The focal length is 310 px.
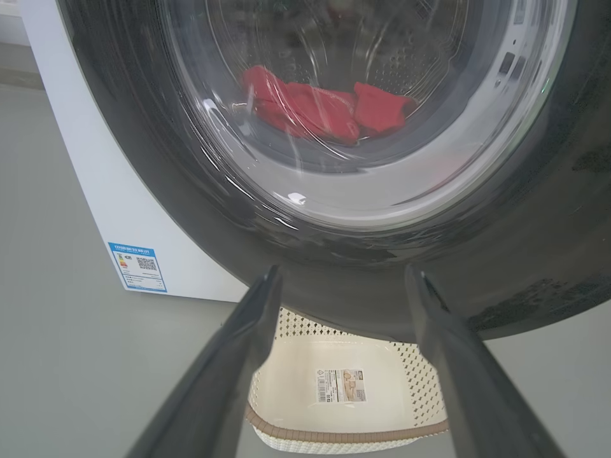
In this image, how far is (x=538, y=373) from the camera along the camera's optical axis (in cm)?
56.0

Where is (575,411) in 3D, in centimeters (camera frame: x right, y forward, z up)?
(51.6, 50.2, -35.2)

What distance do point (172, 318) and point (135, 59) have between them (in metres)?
0.43

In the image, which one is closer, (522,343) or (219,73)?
(219,73)

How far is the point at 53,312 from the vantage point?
58.1cm

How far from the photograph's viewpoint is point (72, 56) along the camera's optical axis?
0.34 metres

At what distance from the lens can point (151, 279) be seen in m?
0.57

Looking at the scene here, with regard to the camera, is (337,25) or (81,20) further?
(337,25)

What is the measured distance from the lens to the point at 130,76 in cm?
31.9

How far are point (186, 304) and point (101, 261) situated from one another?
21.2 centimetres

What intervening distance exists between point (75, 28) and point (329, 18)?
25.3cm

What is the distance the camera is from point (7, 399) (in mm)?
466

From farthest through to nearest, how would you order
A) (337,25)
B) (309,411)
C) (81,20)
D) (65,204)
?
(65,204)
(309,411)
(337,25)
(81,20)

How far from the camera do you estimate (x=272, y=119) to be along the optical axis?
428 millimetres

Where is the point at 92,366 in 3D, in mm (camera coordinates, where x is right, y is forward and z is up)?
(-337, 515, -219)

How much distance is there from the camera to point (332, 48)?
39.4 cm

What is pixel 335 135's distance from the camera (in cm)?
43.7

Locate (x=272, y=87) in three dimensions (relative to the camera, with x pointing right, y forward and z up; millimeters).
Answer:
(-41, 419, 183)

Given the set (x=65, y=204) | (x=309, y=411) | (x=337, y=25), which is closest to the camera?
(x=337, y=25)

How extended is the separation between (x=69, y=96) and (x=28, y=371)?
0.42m

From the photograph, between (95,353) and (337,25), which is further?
(95,353)

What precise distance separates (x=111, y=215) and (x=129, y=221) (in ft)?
0.08

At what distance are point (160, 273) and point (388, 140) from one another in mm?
434
